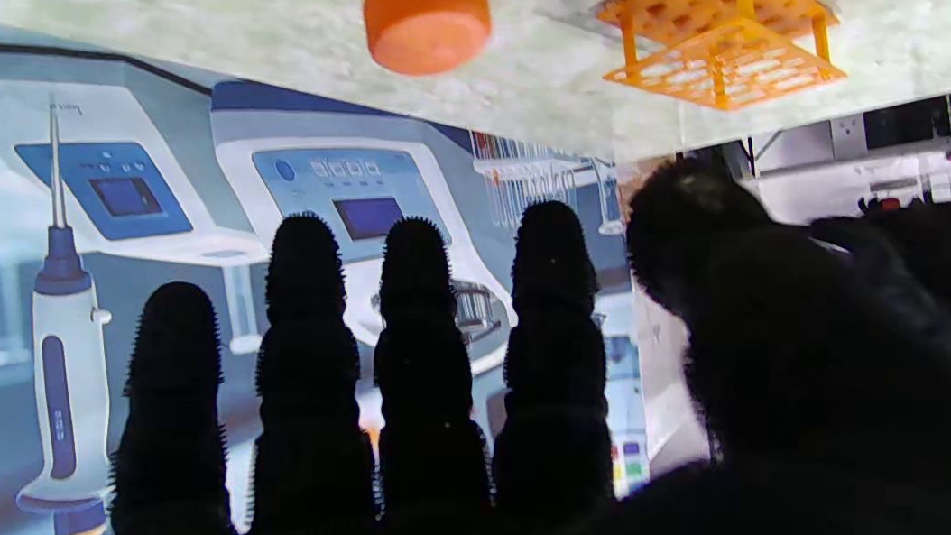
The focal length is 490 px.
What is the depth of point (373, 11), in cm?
12.6
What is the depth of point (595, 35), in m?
0.42
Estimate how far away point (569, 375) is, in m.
0.10
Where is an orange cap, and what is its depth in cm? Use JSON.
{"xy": [428, 5], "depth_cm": 12.0}
